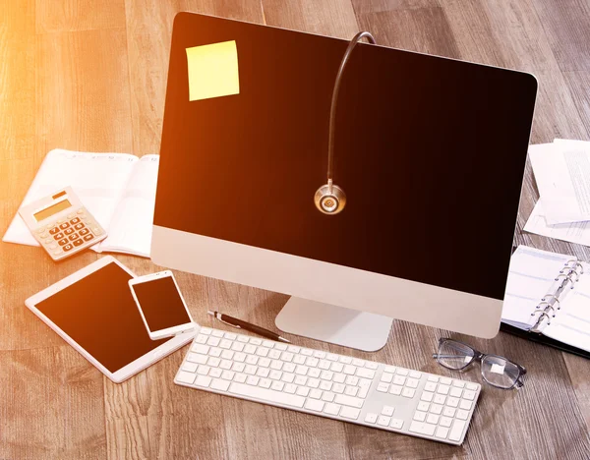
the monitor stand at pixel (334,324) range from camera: 1.9 m
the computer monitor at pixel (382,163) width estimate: 0.5 m
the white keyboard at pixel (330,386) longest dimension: 0.4 m
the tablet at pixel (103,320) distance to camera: 1.9 m
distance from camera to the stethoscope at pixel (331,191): 1.8 m
